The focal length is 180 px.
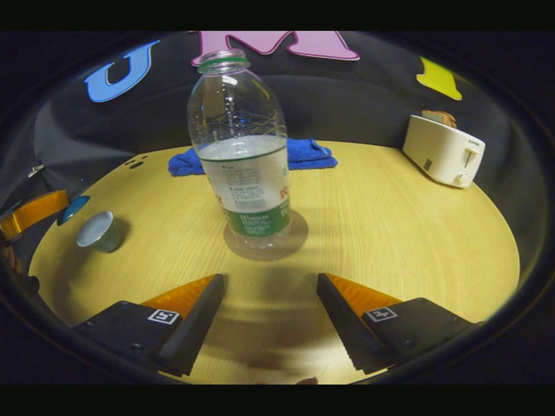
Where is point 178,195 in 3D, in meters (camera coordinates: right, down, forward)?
(-0.170, -0.029, 0.267)

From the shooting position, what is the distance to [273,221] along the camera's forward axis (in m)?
0.14

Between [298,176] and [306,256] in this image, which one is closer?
[306,256]

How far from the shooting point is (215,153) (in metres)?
0.09

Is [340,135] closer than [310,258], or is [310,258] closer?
[310,258]

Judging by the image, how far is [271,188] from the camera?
12.2 centimetres

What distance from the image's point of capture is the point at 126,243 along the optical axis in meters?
0.18

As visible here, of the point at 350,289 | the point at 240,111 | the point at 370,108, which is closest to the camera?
the point at 240,111

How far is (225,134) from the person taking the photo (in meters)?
0.09

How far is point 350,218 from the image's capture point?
0.20m

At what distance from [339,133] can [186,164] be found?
0.41 m

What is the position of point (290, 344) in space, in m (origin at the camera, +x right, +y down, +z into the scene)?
(0.013, 0.121, 0.094)

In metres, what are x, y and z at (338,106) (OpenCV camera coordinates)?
(0.172, -0.326, 0.373)

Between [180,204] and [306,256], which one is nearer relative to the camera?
[306,256]

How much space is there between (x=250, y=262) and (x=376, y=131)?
54.5 cm

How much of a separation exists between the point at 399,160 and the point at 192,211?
51.0 centimetres

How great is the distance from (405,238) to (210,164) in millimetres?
232

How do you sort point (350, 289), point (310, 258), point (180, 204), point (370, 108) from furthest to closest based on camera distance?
point (370, 108)
point (180, 204)
point (310, 258)
point (350, 289)

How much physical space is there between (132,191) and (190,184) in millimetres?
177

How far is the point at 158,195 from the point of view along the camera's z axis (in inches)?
10.73

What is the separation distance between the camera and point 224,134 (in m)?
0.09

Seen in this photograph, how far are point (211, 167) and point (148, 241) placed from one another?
17.1 cm

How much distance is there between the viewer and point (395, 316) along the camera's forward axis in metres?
0.06
